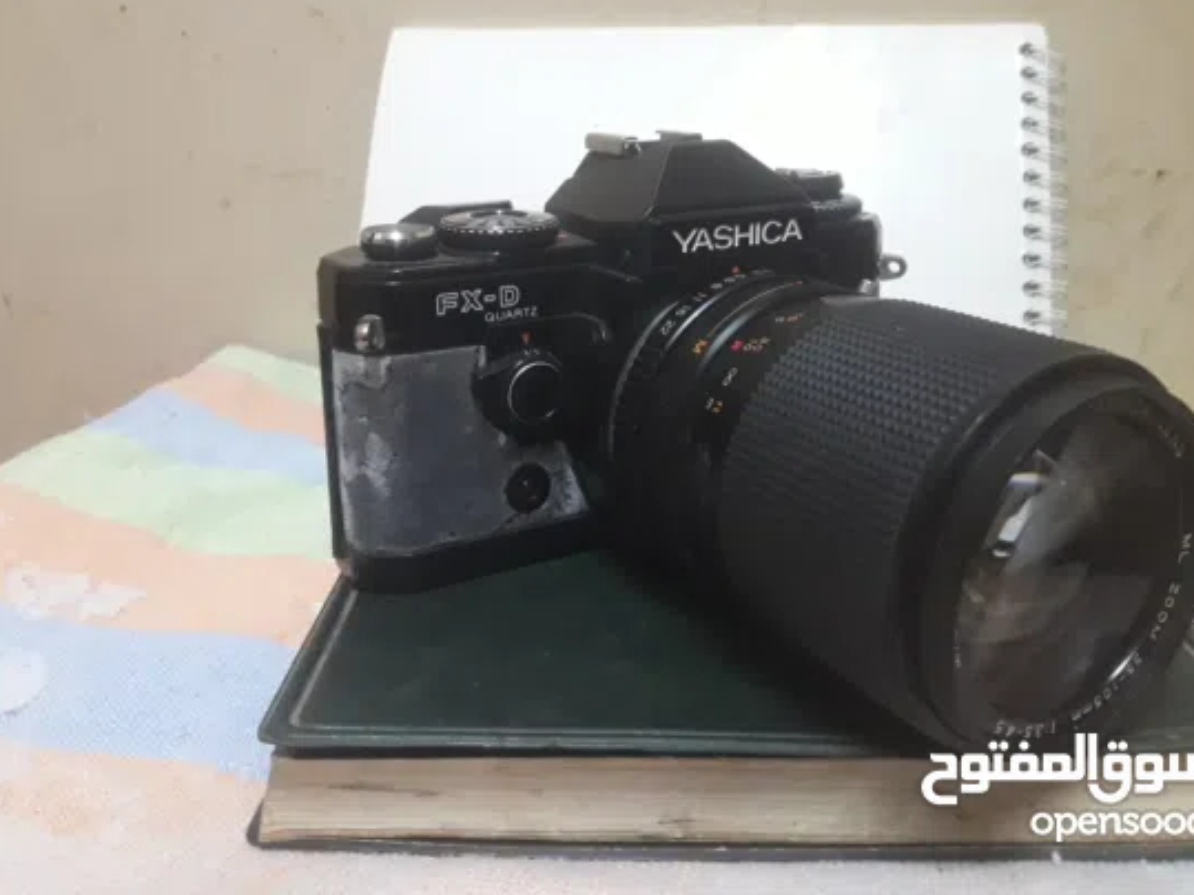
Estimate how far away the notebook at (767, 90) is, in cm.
33.8
